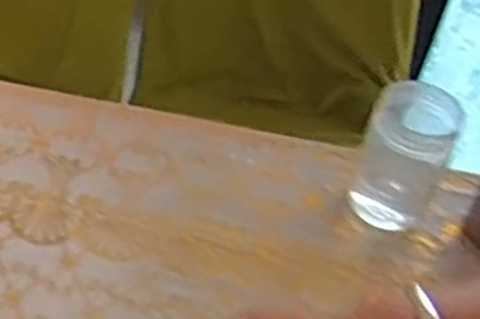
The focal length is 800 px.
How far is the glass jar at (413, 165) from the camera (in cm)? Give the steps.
Endpoints: (433, 85), (373, 227)
Physical size ≈ 15.2 cm
Size in the image = √((433 − 373)² + (227 − 85)²) = 154 px
Distance = focal length × physical size / size in the image = 800 × 15.2 / 154 = 79.0 cm
